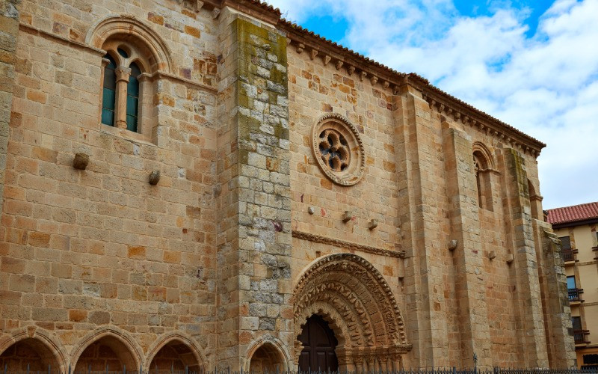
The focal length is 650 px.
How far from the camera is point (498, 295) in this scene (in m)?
17.0

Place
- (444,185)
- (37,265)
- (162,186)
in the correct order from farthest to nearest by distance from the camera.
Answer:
(444,185)
(162,186)
(37,265)

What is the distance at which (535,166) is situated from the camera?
2081 cm

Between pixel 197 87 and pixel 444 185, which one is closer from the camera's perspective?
pixel 197 87

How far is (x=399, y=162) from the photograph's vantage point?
15133 mm

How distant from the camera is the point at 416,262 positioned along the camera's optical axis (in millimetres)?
14375

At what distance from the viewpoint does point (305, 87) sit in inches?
532

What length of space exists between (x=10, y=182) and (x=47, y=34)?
235cm

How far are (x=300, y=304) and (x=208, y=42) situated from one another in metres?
5.20

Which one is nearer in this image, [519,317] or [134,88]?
[134,88]

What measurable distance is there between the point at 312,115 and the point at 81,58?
199 inches

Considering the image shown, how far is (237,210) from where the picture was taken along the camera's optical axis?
10.7 metres

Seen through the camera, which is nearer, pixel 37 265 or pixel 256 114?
pixel 37 265

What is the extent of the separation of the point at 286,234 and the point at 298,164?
80.8 inches

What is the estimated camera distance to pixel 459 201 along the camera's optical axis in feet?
51.5

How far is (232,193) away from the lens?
35.8 feet

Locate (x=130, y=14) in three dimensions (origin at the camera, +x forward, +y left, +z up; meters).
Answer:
(10.76, 2.79, 2.85)

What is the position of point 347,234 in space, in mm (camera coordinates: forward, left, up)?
(13398, -994, -979)

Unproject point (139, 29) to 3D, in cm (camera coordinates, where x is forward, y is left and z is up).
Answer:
(1088, 267, 263)

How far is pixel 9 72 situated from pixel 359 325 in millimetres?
8545

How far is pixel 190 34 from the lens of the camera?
11633mm

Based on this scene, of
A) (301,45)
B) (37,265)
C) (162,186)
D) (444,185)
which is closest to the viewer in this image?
(37,265)

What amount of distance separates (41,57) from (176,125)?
7.81 ft
